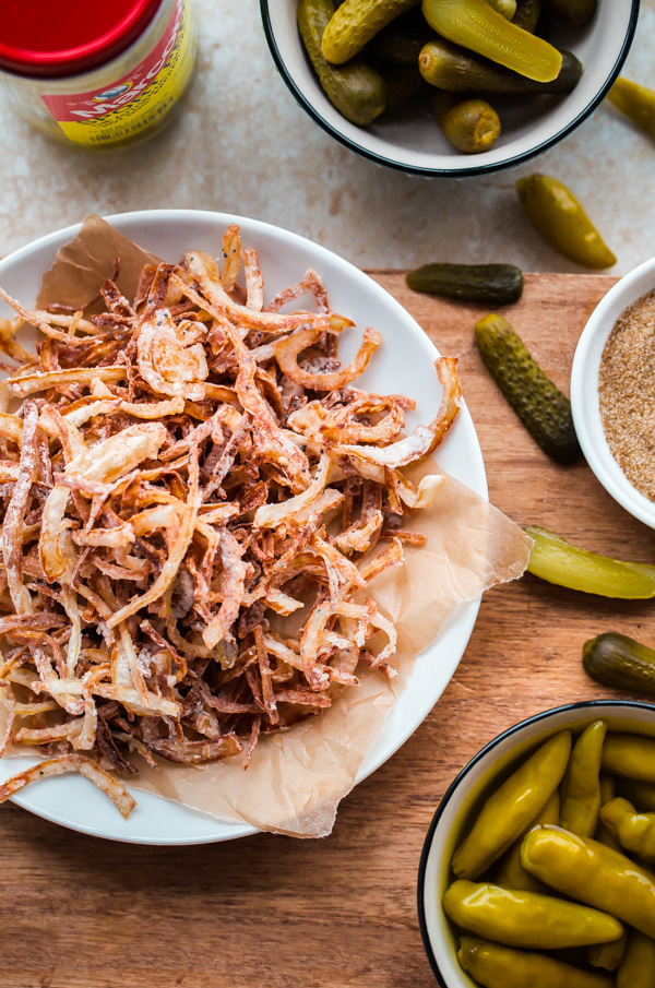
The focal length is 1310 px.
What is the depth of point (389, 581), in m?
0.474
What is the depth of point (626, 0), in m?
0.485
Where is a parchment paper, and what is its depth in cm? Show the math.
Position in the image: (406, 595)
Edge pixels: (192, 246), (354, 778)
Span in pixels = sqrt((354 - 192)^2 + (778 - 246)^2) = 556 px
True span ≈ 20.0 cm
Distance = focal length * true span / span in pixels = 1310 * 20.0 / 556 = 47.1 cm
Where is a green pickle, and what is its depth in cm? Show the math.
Position in the image: (526, 917)
Edge pixels: (443, 902), (622, 932)
Span in pixels = sqrt((622 - 443)^2 + (932 - 902)^2) = 181 px
True span ≈ 6.3 cm
Distance = focal length * true span / span in pixels = 1310 * 6.3 / 181 = 45.6 cm
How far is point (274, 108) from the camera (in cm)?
54.1
